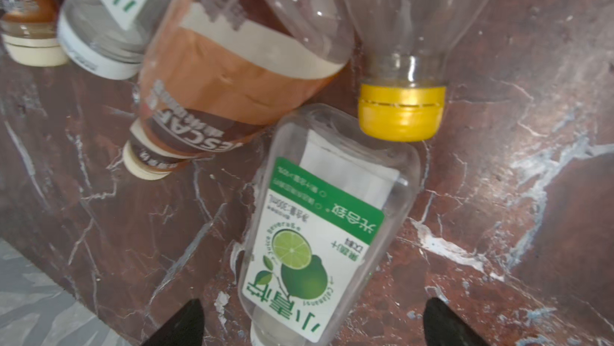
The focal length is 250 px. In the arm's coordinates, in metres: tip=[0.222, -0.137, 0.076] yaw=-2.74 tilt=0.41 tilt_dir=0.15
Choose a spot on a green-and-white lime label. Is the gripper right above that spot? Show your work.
Green-and-white lime label: at (318, 243)
Going straight down, the gripper lands at: (335, 265)
Gap right in the image ≈ -0.008 m
Gap up in the image ≈ 0.009 m
Image right, in the arm's axes = (cos(yaw), sin(yaw)) = (cos(-2.74), sin(-2.74)) = (-0.920, -0.391)
Image up, in the arm's axes = (-sin(yaw), cos(yaw)) = (0.391, -0.920)
Move = gap right × image right + gap up × image up = -0.008 × (-0.920, -0.391) + 0.009 × (0.391, -0.920) = (0.011, -0.005) m
New position = tip + move = (0.222, -0.137) + (0.011, -0.005) = (0.233, -0.142) m
Length of the move = √(0.011² + (-0.005)²) = 0.012 m
Lined up (within 0.02 m)? 0.012 < 0.02, so yes
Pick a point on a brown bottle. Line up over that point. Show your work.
Brown bottle: at (210, 103)
Going straight down, the gripper lands at: (335, 265)
Gap right in the image ≈ -0.045 m
Gap up in the image ≈ 0.069 m
Image right, in the arm's axes = (cos(yaw), sin(yaw)) = (cos(-2.74), sin(-2.74)) = (-0.920, -0.391)
Image up, in the arm's axes = (-sin(yaw), cos(yaw)) = (0.391, -0.920)
Move = gap right × image right + gap up × image up = -0.045 × (-0.920, -0.391) + 0.069 × (0.391, -0.920) = (0.068, -0.046) m
New position = tip + move = (0.222, -0.137) + (0.068, -0.046) = (0.290, -0.183) m
Length of the move = √(0.068² + (-0.046)²) = 0.082 m
Lined up before the move (within 0.02 m)? 0.082 ≥ 0.02, so no
